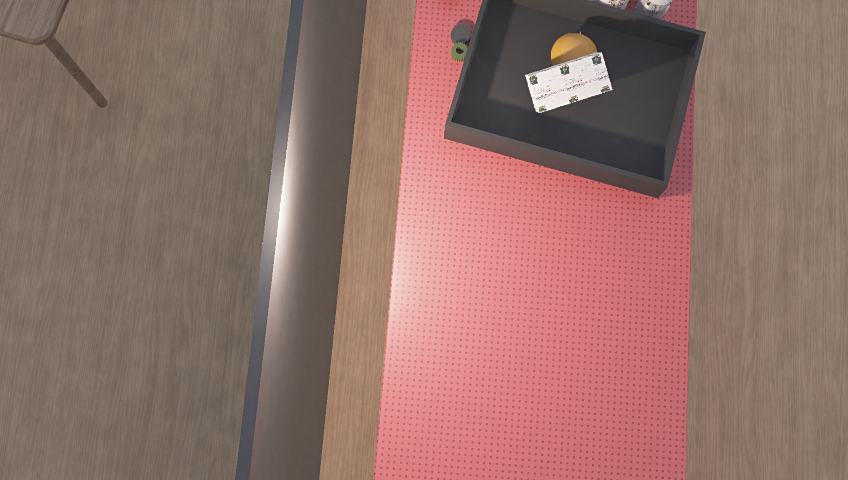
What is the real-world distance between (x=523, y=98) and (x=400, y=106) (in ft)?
2.998

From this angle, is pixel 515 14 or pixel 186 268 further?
pixel 186 268

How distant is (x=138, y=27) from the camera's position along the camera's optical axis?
9.228 feet

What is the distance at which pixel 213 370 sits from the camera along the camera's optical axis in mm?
2610

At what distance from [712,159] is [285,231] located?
149.0cm

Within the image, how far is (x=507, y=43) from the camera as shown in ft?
6.289

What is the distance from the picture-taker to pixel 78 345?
8.601 ft

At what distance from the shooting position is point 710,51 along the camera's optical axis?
2810 mm

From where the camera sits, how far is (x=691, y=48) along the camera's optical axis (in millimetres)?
1904

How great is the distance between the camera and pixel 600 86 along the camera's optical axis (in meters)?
1.771

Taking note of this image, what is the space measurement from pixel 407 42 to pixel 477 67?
37.00 inches

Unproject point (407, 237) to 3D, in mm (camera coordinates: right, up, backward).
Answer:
(-29, 4, -1838)

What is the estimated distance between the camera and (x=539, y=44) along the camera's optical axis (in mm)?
1917

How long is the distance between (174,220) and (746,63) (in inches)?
62.48

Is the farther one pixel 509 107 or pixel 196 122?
pixel 196 122

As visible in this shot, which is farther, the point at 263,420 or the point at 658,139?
the point at 658,139

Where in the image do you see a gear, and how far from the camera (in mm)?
[459, 48], 1906 mm

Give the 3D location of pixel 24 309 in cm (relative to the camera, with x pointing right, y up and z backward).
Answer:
(-102.0, -17.8, -264.1)
